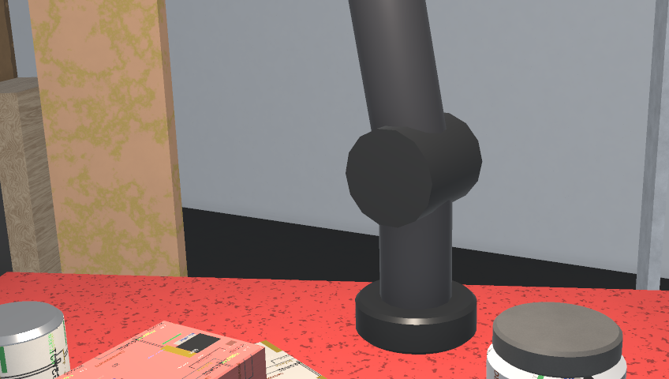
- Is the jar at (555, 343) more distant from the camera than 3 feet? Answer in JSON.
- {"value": false}
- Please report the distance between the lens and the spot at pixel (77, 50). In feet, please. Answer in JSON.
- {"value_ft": 5.2}
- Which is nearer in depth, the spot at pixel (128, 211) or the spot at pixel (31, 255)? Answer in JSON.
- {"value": "spot at pixel (128, 211)"}
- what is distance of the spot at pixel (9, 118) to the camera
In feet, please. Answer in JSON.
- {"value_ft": 7.3}
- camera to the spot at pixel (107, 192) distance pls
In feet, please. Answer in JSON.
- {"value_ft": 5.4}
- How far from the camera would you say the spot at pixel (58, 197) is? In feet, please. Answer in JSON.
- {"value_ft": 5.5}
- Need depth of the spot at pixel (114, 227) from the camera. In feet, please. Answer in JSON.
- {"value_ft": 5.5}
